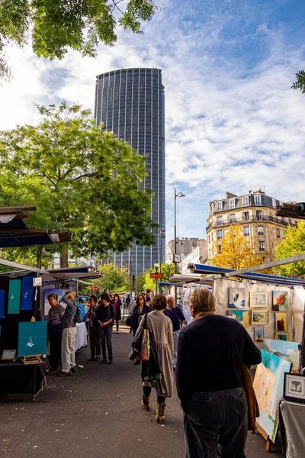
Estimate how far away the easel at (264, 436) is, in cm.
410.2
